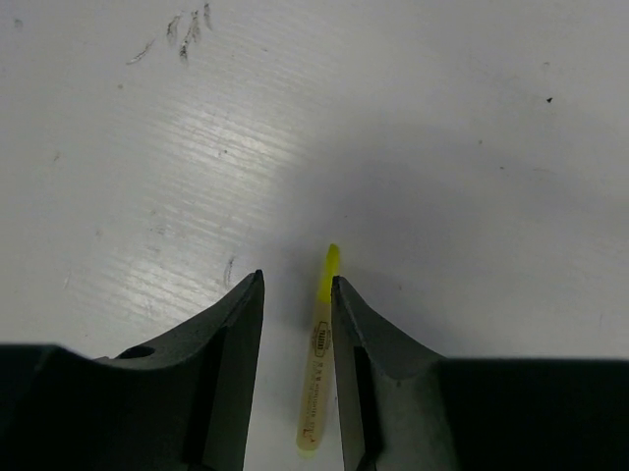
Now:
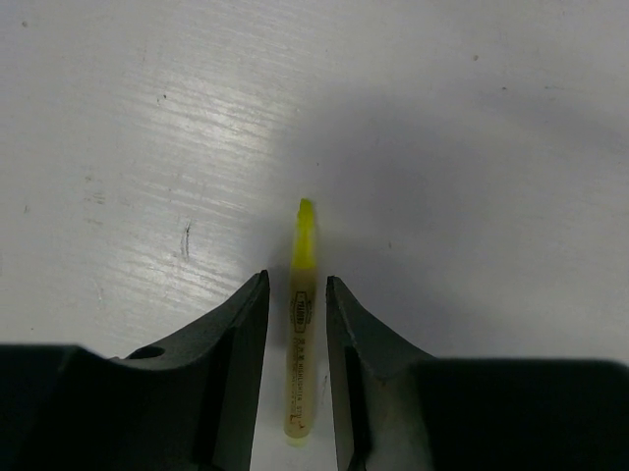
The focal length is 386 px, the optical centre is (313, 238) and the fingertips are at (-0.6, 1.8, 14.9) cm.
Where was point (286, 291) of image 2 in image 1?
[311, 321]
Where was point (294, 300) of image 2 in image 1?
[317, 329]
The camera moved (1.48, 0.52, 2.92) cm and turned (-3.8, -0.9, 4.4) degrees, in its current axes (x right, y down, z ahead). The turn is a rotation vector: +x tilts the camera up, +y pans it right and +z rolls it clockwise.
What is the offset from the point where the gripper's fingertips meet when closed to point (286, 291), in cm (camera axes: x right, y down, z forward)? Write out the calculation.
In image 1: (311, 321)
Lens distortion: small
With the camera's turn undone = (311, 321) rotated by (3.8, 0.9, -4.4) degrees = (322, 294)
Disparity in x = 322 − 286 = 36 px
Pixels from centre = 322 − 313 = 9 px
Depth = (focal length × move right − pixels from centre × move ahead) / disparity = (386 × 1.48 − 9 × 2.92) / 36 = (571.28 − 26.28) / 36 = 545 / 36 = 15.1 cm
Right of the camera = (x − centre x) × depth / focal length = (286 − 313) × 15.1 / 386 = -1.1 cm
Down from the camera = (y − centre y) × depth / focal length = (291 − 238) × 15.1 / 386 = 2.1 cm
From the fingertips = (right, down, depth) − fingertips = (-1.1, 2.1, 15.1) − (-0.6, 1.8, 14.9) = (-0.5, 0.3, 0.2) cm
Between the fingers? yes
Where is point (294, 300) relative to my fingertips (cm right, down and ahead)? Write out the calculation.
In image 1: (317, 329)
Lens distortion: small
With the camera's turn undone = (317, 329) rotated by (3.8, 0.9, -4.4) degrees = (329, 302)
Disparity in x = 329 − 294 = 35 px
Pixels from centre = 329 − 313 = 16 px
Depth = (focal length × move right − pixels from centre × move ahead) / disparity = (386 × 1.48 − 16 × 2.92) / 35 = (571.28 − 46.72) / 35 = 524.56 / 35 = 15.0 cm
Right of the camera = (x − centre x) × depth / focal length = (294 − 313) × 15.0 / 386 = -0.7 cm
Down from the camera = (y − centre y) × depth / focal length = (300 − 238) × 15.0 / 386 = 2.4 cm
From the fingertips = (right, down, depth) − fingertips = (-0.7, 2.4, 15.0) − (-0.6, 1.8, 14.9) = (-0.1, 0.6, 0.1) cm
Between the fingers? yes
